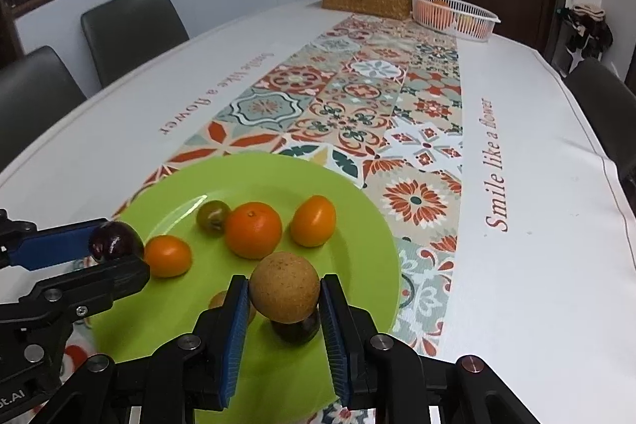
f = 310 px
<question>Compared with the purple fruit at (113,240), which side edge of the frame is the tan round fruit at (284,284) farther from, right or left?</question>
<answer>Left</answer>
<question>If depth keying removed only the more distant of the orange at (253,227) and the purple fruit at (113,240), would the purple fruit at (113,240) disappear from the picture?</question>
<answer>No</answer>
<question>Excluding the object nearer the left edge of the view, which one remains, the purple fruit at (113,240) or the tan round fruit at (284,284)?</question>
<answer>The tan round fruit</answer>
